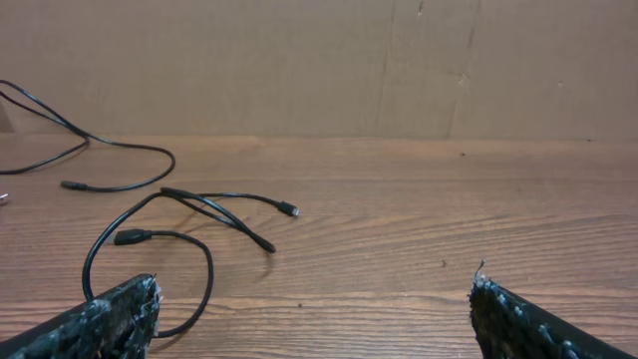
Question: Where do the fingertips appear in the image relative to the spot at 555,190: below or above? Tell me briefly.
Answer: The fingertips appear below the spot at 555,190 in the image.

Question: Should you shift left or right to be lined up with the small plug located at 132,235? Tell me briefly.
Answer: The answer is left.

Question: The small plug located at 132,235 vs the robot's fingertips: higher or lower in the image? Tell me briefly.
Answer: In the image, the small plug located at 132,235 appears higher than the robot's fingertips.

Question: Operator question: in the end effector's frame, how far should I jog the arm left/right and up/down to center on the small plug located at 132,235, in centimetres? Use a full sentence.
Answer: Move the gripper 20.4 cm to the left and 13.6 cm down.

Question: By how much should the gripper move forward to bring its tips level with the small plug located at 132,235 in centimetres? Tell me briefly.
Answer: Around 21.6 cm to go.

